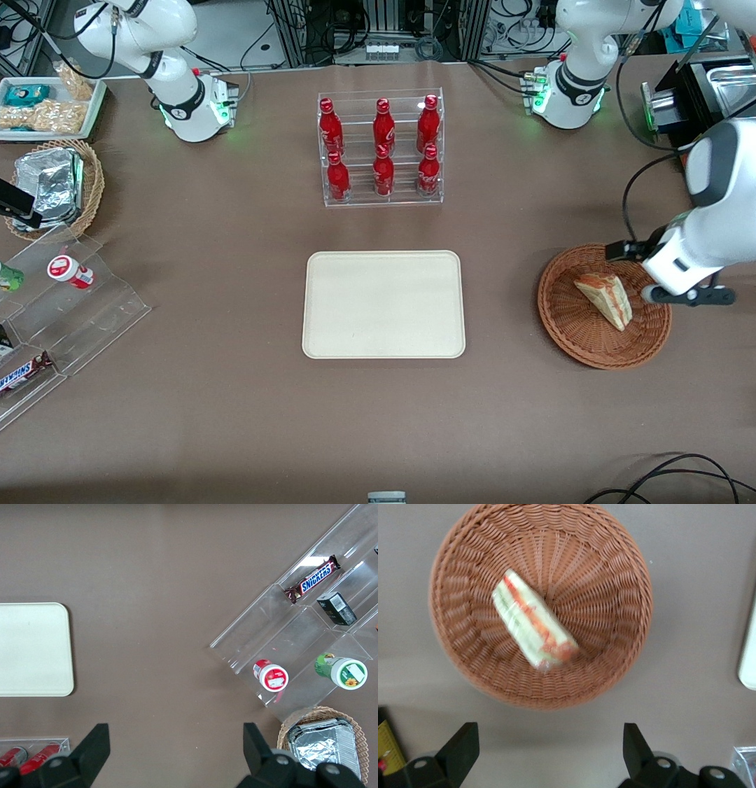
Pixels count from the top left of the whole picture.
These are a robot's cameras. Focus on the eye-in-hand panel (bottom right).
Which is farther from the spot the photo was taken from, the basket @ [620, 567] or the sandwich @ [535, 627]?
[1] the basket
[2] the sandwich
[1] the basket
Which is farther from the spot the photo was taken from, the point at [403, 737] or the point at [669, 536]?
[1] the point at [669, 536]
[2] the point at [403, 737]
[2] the point at [403, 737]
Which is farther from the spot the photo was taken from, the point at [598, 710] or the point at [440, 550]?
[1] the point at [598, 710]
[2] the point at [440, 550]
[1] the point at [598, 710]
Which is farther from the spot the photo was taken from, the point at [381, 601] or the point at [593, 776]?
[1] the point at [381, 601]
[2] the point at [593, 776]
[2] the point at [593, 776]
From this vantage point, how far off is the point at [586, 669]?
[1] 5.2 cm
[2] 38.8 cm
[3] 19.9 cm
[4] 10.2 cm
[2] 38.8 cm
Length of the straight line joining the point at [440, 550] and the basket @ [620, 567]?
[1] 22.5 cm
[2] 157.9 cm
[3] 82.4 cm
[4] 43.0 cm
[1] 22.5 cm
